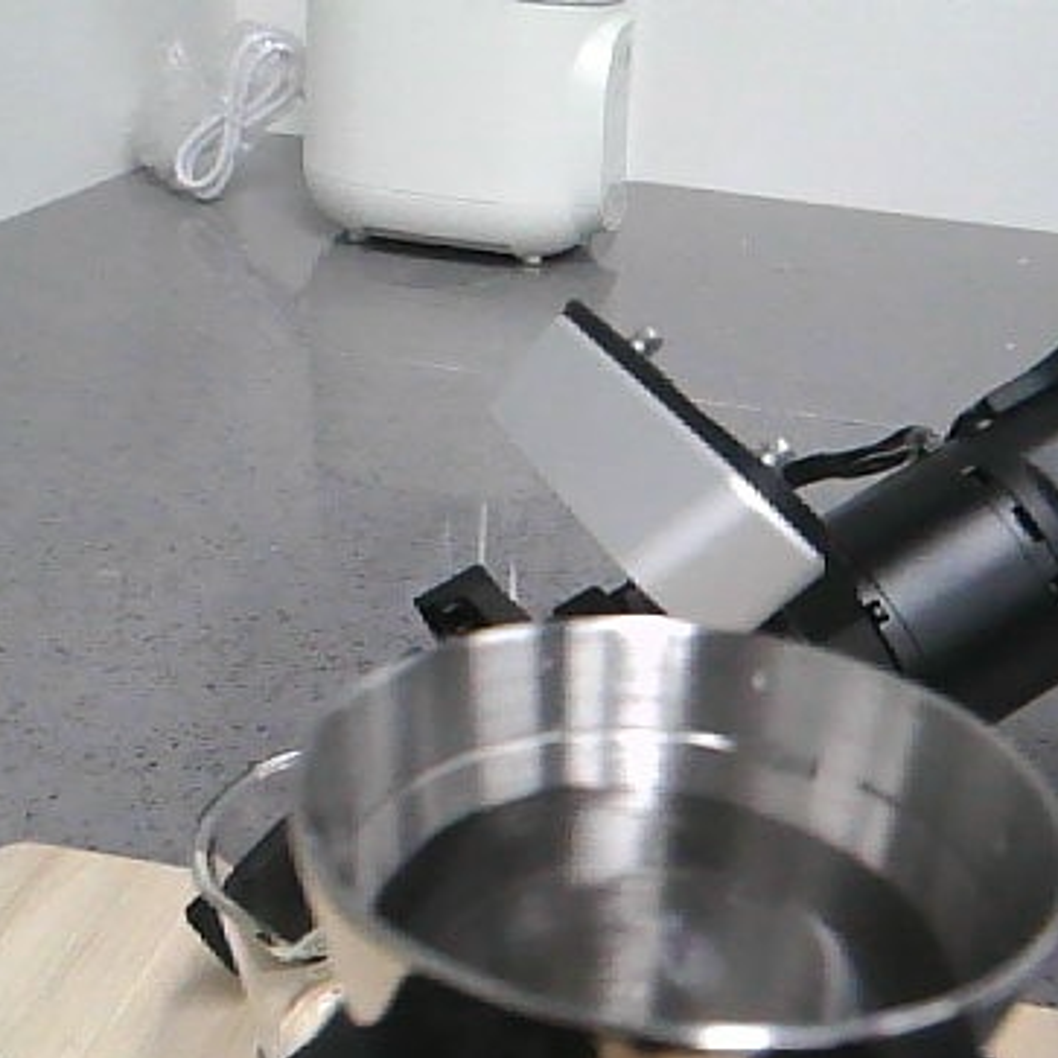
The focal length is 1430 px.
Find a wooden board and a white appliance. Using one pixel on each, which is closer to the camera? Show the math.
Wooden board: pixel (45, 1056), depth ≈ 28.4 cm
White appliance: pixel (464, 118), depth ≈ 88.5 cm
Compare the depths: 28.4 < 88.5
Closer to the camera: wooden board
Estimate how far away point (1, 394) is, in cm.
64.3
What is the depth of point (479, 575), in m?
0.33
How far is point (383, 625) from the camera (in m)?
0.49
